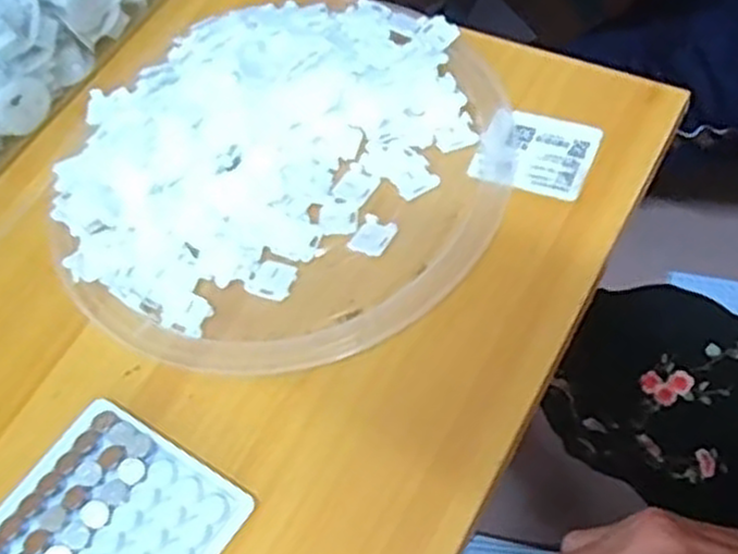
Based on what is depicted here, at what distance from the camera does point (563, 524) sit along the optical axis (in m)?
0.757

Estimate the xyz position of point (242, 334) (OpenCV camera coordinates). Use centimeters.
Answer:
(-5.9, 2.9, 39.0)

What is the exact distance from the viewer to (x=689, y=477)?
1.421 ft

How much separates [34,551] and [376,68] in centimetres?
28.4

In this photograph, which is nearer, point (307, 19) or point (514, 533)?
point (307, 19)

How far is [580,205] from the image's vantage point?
0.401 m

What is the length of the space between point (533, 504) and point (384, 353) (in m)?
0.464

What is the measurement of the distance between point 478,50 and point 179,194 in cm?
17.6

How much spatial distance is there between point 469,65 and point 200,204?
0.159 meters

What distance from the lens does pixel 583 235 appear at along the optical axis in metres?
0.390

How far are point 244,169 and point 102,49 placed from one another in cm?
14.7

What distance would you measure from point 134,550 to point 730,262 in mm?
750

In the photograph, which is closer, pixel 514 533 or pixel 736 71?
pixel 736 71

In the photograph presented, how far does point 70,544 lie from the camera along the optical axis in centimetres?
34.3

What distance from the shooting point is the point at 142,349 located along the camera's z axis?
15.36 inches

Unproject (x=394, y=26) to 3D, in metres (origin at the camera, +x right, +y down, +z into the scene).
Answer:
(0.016, -0.134, 0.463)

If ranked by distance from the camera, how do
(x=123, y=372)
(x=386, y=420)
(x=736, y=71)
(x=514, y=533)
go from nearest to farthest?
(x=386, y=420)
(x=123, y=372)
(x=736, y=71)
(x=514, y=533)

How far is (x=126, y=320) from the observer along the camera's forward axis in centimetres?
39.7

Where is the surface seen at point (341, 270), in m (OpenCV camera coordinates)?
(-0.012, -0.002, 0.402)

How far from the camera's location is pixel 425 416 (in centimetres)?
35.7

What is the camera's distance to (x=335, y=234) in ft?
1.352

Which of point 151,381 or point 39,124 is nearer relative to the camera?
point 151,381

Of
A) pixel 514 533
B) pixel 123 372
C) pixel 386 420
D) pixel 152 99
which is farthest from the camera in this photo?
pixel 514 533
